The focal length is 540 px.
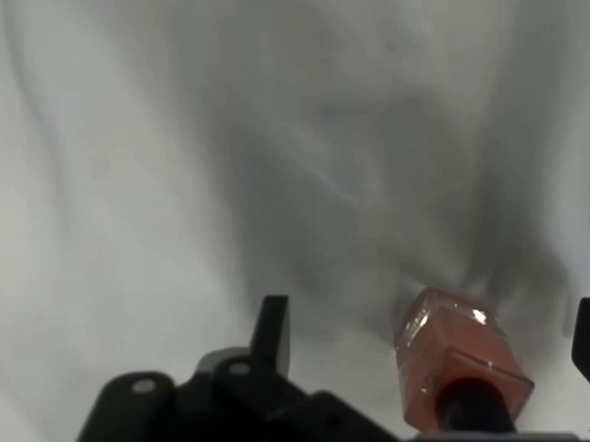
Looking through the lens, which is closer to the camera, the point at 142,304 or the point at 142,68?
the point at 142,68

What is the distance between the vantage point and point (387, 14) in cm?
15.5

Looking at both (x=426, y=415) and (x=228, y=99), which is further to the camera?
(x=228, y=99)

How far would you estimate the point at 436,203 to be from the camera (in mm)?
168

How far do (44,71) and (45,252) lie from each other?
59 mm

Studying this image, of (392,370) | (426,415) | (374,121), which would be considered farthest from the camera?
(392,370)

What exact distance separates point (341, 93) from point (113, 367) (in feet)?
0.416

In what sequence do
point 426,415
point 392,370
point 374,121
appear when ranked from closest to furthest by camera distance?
point 426,415, point 374,121, point 392,370

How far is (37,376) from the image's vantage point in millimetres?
203

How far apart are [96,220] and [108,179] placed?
15mm

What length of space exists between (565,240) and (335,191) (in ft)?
0.248

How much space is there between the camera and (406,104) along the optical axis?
161 mm

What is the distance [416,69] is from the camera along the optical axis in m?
0.158

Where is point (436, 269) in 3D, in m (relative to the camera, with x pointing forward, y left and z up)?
(0.174, -0.047, -0.016)

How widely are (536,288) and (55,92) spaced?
16.5 cm

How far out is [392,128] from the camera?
0.163 m

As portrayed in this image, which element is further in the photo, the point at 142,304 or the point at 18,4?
the point at 142,304

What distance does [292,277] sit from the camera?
0.592 feet

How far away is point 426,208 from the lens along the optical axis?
16.9cm

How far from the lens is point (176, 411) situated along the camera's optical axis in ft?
0.357

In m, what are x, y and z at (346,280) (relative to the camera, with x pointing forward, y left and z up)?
(0.178, -0.017, -0.020)

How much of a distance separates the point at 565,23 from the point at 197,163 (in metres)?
0.117

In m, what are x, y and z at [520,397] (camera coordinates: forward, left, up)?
(0.136, -0.059, -0.046)
